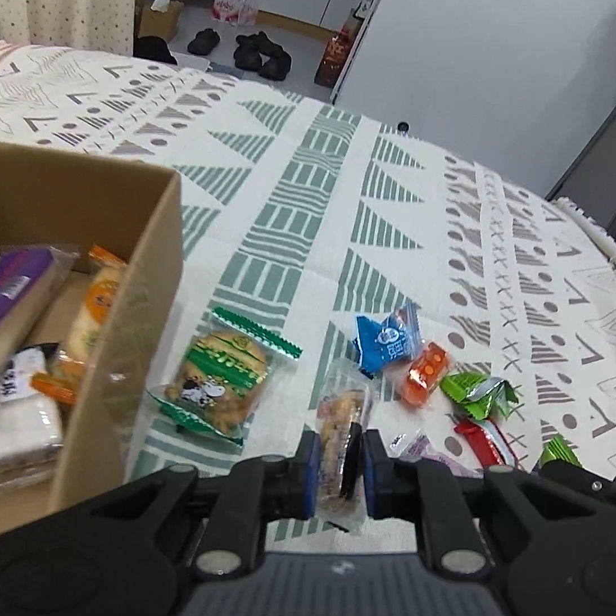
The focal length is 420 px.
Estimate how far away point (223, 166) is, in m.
0.374
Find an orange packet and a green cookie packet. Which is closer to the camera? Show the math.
Orange packet: pixel (423, 374), depth ≈ 27.2 cm
Green cookie packet: pixel (221, 379), depth ≈ 22.1 cm
Comparison: 22.1 < 27.2
Answer: green cookie packet
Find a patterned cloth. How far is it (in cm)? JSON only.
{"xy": [403, 219], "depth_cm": 40.8}
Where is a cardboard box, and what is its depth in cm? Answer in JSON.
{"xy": [145, 281], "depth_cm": 16.7}
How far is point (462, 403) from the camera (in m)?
0.281
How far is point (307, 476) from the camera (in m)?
0.102
